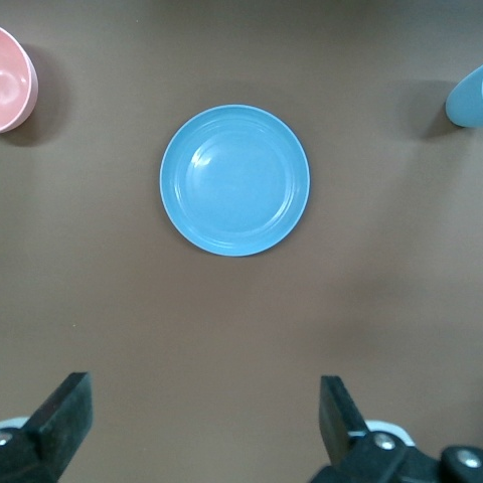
In the wrist camera's image, what's the vertical gap between the blue plate @ (235, 180) and the gripper's pointing direction? Measure in centimeters. Leave out the unit. Use signs: + is down.
-10.2

How far does the arm still need to advance before the fingertips are even with the blue plate @ (235, 180)? Measure in centimeters. Leave out the unit.
38.7

Sideways, where's the blue plate @ (235, 180) compared to the fingertips? Measure in centimeters. Leave out the unit. Use signs: + is right.
+1.6

